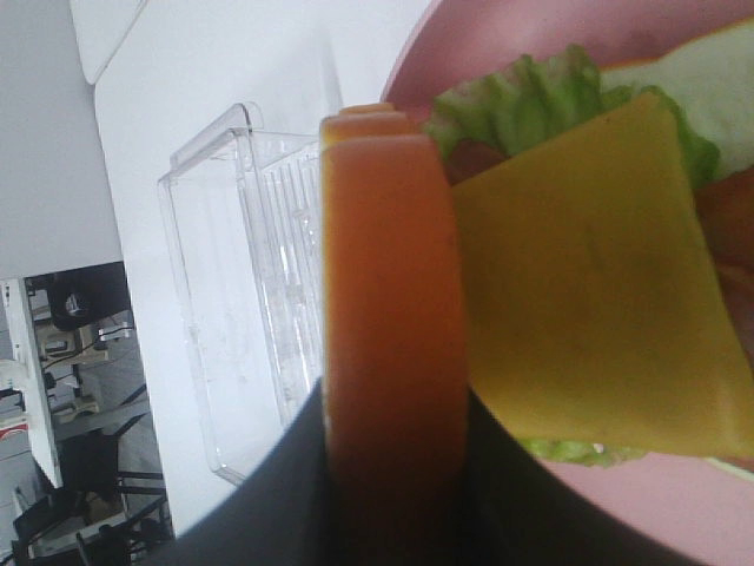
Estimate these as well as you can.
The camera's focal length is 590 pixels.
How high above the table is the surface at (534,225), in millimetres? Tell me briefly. Relative to the table, the height of the surface at (534,225) is 39 mm.
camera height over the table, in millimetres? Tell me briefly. The camera is 165 mm above the table.
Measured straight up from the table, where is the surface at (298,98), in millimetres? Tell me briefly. Relative to the table, the height of the surface at (298,98) is 0 mm.
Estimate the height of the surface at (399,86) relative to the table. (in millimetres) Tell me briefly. Measured up from the table, the surface at (399,86) is at 28 mm.
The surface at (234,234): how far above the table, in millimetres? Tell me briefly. Relative to the table, the height of the surface at (234,234) is 0 mm.
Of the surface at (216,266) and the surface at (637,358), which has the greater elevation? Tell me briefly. The one that's higher is the surface at (637,358).
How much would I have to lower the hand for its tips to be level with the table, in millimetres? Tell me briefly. The fingertips are 99 mm off the table.
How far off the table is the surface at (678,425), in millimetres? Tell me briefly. The surface at (678,425) is 39 mm above the table.
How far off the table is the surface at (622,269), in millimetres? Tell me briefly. Measured up from the table, the surface at (622,269) is at 38 mm.
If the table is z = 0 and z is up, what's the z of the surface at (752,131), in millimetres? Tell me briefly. Relative to the table, the height of the surface at (752,131) is 25 mm.
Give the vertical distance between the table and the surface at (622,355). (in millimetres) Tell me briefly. The surface at (622,355) is 39 mm above the table.
